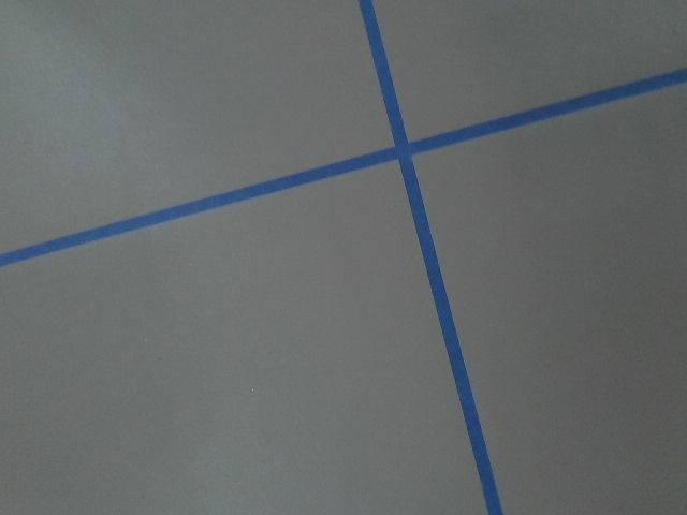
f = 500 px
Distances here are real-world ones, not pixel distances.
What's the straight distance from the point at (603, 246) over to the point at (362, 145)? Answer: ~187mm
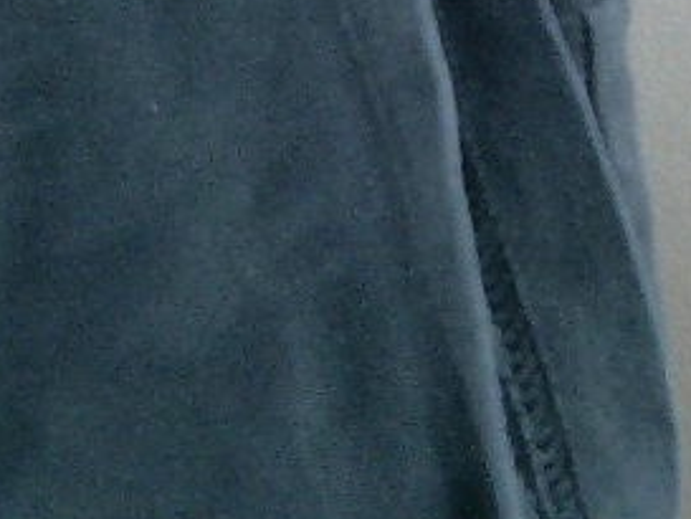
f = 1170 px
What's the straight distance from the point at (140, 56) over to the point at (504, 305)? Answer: ~71mm
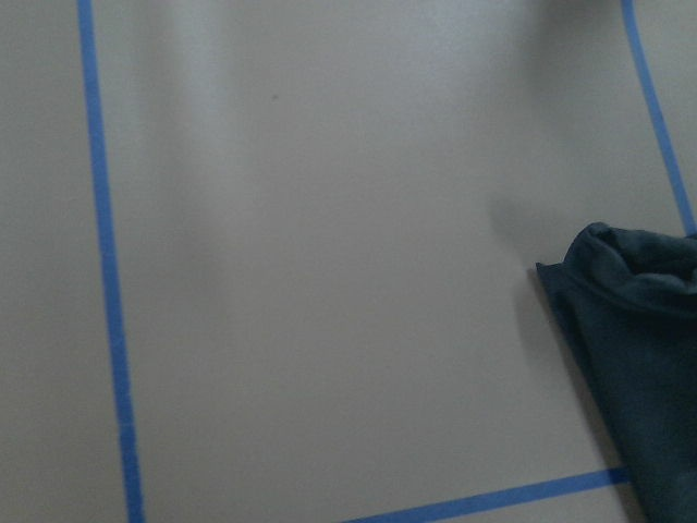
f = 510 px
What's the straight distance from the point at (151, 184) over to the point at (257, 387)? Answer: ~149mm
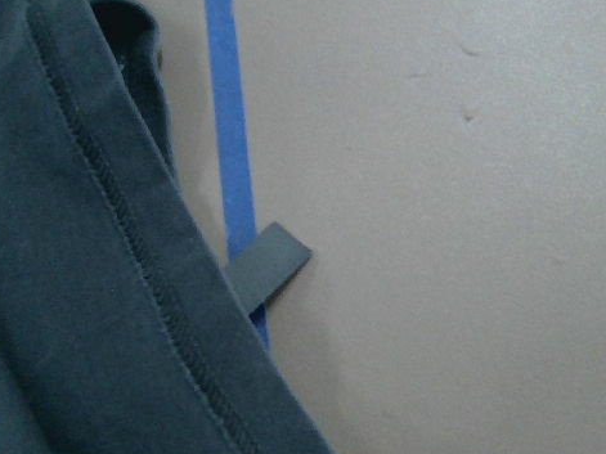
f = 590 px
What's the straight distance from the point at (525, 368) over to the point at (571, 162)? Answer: ~62mm
